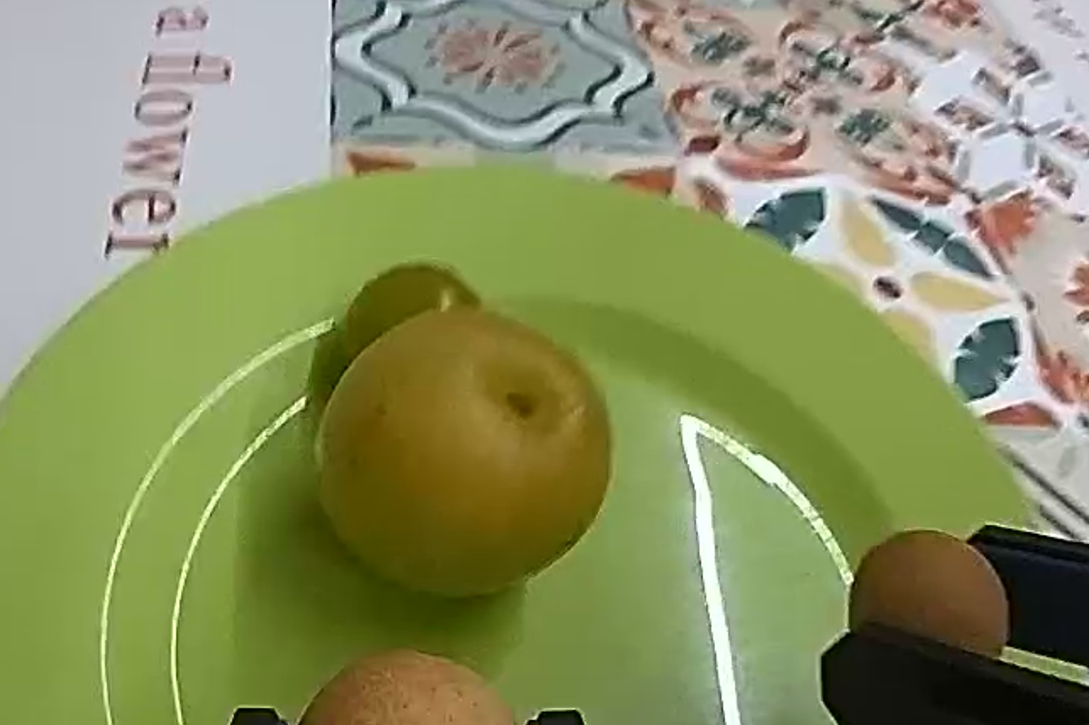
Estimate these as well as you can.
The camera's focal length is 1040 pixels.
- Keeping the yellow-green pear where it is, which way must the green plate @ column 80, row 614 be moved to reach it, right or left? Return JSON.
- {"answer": "right"}
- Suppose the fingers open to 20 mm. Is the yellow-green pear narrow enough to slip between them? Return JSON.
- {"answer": false}
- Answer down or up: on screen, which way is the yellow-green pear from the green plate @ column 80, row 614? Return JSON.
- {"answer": "up"}
